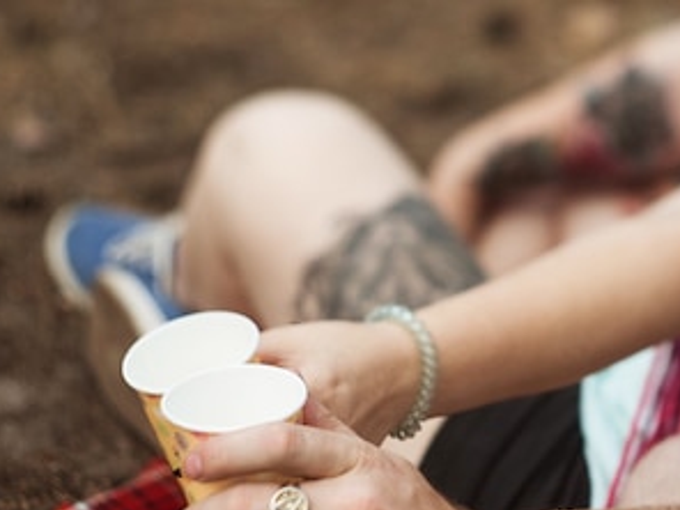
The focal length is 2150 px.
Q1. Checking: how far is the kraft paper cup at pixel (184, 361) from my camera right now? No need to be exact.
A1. Approximately 1.1 m.

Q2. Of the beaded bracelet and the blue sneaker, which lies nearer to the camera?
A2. The beaded bracelet.

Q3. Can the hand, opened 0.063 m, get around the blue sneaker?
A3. No.

